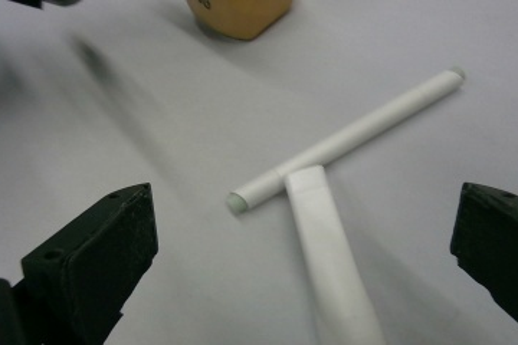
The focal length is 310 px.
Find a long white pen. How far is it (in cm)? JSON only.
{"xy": [363, 130], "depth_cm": 16.3}
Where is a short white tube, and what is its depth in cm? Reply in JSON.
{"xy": [346, 315], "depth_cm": 11.3}
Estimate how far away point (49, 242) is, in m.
0.06
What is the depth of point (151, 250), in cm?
8.9
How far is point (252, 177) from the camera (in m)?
0.17
